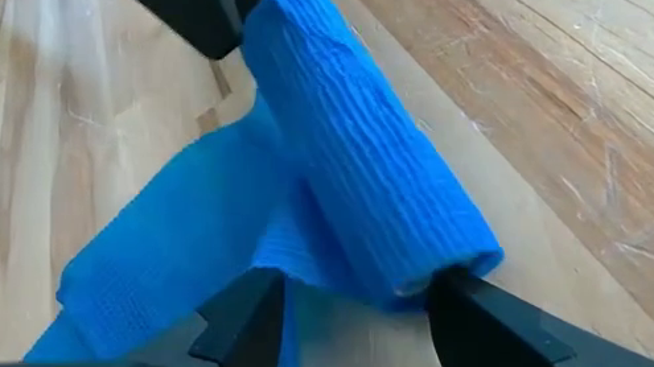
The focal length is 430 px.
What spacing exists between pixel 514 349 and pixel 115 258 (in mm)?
144

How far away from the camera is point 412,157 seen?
111 mm

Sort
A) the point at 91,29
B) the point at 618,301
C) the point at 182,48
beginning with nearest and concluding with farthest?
the point at 618,301, the point at 182,48, the point at 91,29

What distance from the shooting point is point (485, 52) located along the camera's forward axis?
0.473 ft

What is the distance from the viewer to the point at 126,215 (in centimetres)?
17.0

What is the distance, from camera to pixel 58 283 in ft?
0.591

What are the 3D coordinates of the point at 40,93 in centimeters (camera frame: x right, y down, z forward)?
(-18.8, -5.9, 27.6)

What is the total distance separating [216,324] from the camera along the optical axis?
6.8cm

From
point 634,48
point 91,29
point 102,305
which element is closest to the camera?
point 634,48

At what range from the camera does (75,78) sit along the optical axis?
0.263 metres

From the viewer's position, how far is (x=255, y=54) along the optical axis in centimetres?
14.6

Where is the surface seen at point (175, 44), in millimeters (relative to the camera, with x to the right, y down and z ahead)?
(-82, -75, 230)

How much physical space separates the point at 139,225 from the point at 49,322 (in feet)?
0.200

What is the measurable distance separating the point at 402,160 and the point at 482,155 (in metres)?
0.032

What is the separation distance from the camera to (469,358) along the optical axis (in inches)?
3.14

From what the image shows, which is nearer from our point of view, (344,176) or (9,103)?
(344,176)

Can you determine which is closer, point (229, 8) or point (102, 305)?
point (229, 8)

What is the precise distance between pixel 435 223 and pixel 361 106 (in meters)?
0.040

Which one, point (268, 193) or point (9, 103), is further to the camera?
point (9, 103)

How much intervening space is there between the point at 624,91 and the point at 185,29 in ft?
0.399

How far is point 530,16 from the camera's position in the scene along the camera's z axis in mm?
143

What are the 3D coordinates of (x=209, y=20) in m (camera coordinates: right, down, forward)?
(-0.032, -0.044, 0.116)

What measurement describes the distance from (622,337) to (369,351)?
0.059 m
